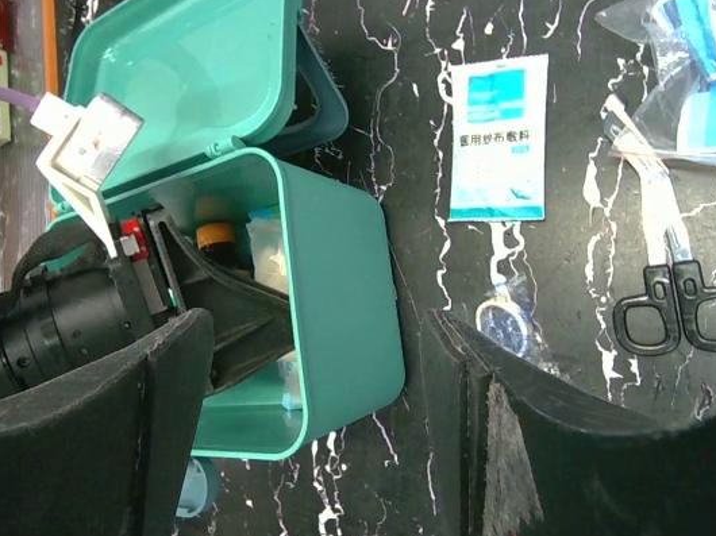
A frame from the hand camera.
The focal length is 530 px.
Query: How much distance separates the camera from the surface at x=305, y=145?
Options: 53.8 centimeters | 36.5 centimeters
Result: 36.5 centimeters
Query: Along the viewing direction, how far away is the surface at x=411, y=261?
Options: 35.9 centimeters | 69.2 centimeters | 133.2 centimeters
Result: 35.9 centimeters
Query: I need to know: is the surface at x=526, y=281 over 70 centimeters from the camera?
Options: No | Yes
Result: No
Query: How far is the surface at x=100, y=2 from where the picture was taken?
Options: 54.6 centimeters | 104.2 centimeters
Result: 54.6 centimeters
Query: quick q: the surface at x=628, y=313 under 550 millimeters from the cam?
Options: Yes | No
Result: Yes
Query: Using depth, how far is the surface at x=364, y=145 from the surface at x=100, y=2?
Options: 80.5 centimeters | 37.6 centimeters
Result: 37.6 centimeters
